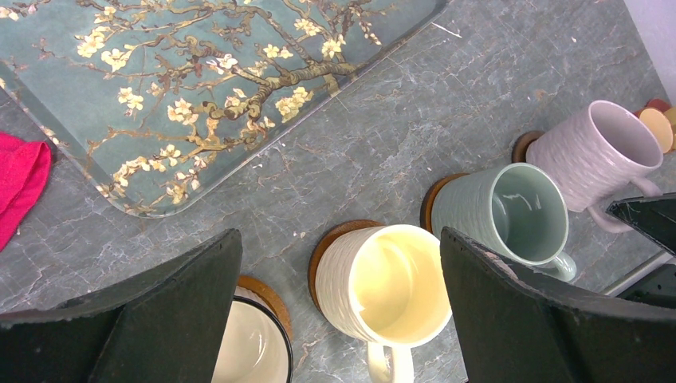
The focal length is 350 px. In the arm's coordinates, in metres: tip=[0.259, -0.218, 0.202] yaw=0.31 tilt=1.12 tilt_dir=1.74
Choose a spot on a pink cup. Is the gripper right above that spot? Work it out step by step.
Pink cup: pixel (597, 153)
Going straight down, the gripper lands at: (284, 254)
Error right in the picture ≈ 0.293 m
Error up in the picture ≈ 0.094 m
Picture right, in the arm's axes = (cos(yaw), sin(yaw)) = (cos(0.31), sin(0.31)) = (0.952, 0.305)
Picture up, in the arm's axes = (-sin(yaw), cos(yaw)) = (-0.305, 0.952)
Move = error right × picture right + error up × picture up = 0.293 × (0.952, 0.305) + 0.094 × (-0.305, 0.952) = (0.250, 0.179) m
Target = tip + move = (0.259, -0.218) + (0.250, 0.179) = (0.509, -0.039) m
Distance to move = √(0.250² + 0.179²) = 0.307 m
Lined up (within 0.02 m)? 0.307 ≥ 0.02, so no
